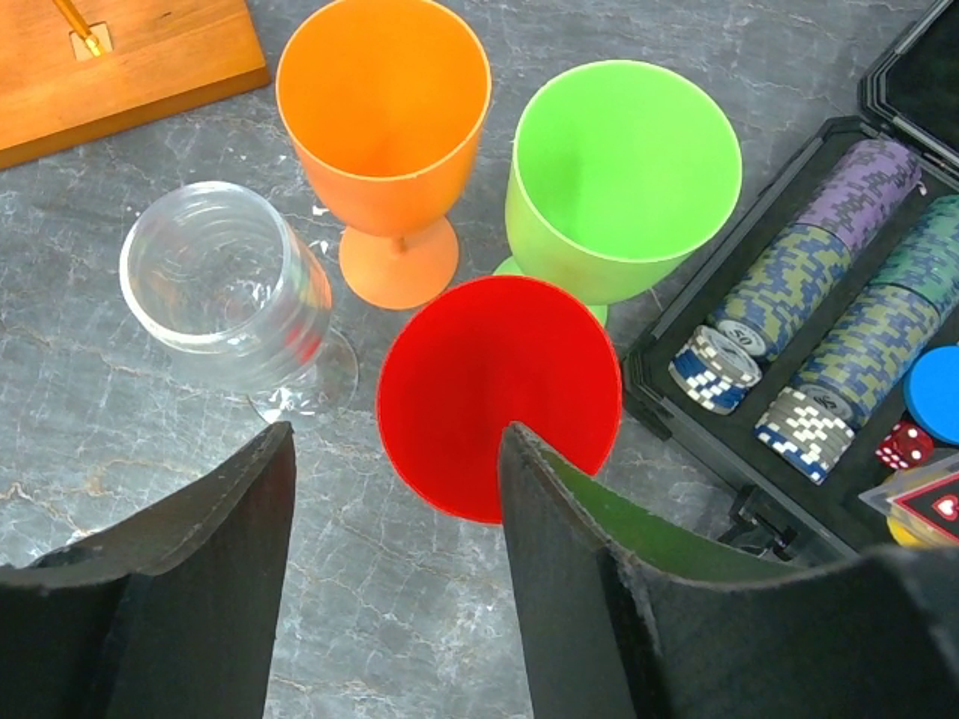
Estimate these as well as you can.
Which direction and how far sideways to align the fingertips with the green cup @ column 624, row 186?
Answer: 10.5 cm to the right.
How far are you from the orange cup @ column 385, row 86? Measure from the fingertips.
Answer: About 20.3 cm.
